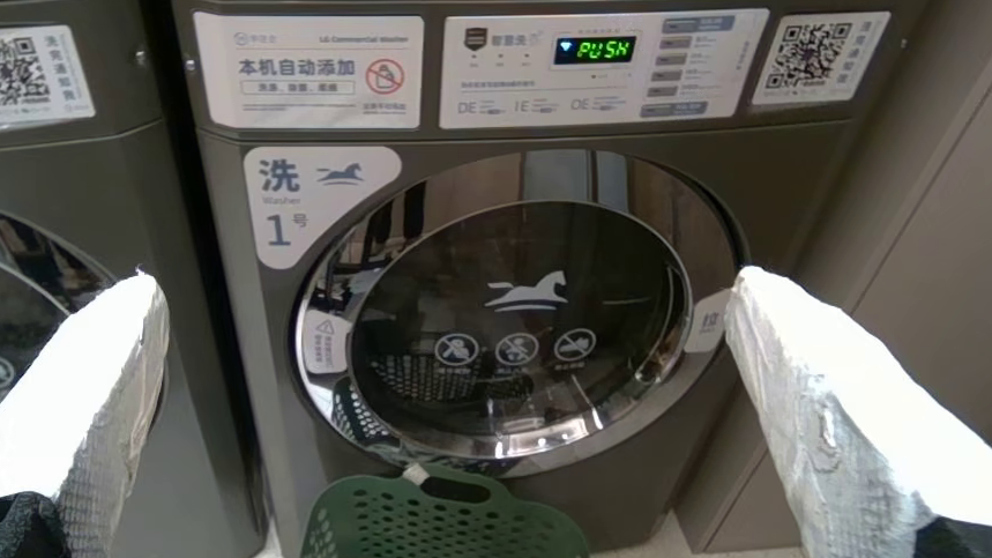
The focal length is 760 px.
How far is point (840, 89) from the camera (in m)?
0.71
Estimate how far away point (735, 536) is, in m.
1.30
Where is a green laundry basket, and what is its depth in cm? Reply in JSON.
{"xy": [494, 542], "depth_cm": 114.8}
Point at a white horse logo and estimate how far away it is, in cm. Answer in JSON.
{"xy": [526, 297], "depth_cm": 88.0}
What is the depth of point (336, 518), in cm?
112.1
